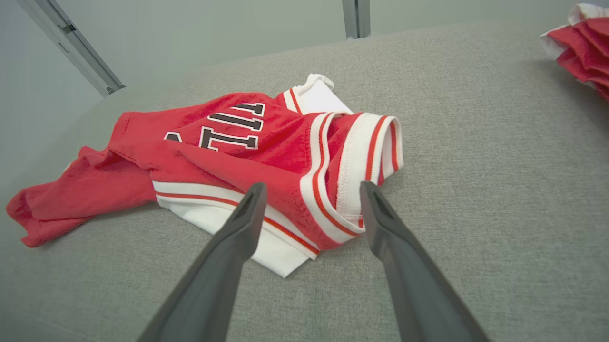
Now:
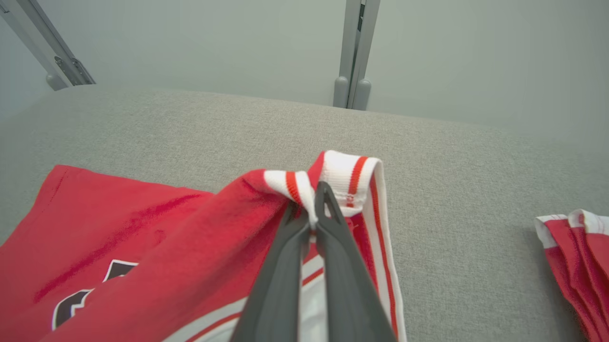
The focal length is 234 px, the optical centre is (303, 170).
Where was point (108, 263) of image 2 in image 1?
hidden
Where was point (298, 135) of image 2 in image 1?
[310, 55]
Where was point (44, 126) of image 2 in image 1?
[107, 104]
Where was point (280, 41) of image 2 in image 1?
[286, 19]
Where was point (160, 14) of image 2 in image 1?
[183, 23]
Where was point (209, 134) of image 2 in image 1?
[235, 73]
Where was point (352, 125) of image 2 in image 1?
[358, 40]
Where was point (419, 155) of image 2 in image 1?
[422, 41]
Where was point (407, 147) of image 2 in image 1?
[410, 40]
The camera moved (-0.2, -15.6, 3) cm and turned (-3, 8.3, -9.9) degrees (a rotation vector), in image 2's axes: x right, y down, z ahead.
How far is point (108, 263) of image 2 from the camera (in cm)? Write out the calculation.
Match in image 1: hidden, so can't triangulate
Depth: about 21.7 cm
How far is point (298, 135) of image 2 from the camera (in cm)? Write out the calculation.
Match in image 1: (310, 55)
Lens distortion: small
Corrected for the turn = (310, 55) rotated by (3, -8.3, 9.9) degrees = (297, 39)
Shift in y = 39 - 135 = -96 px
Pixels from centre = 39 - 170 = -131 px
Depth = (focal length * move down - pixels from centre * move ahead) / shift = (234 * (-15.6) - (-131) * 3) / (-96) = (-3650.4 - (-393)) / (-96) = -3257.4 / (-96) = 33.9 cm
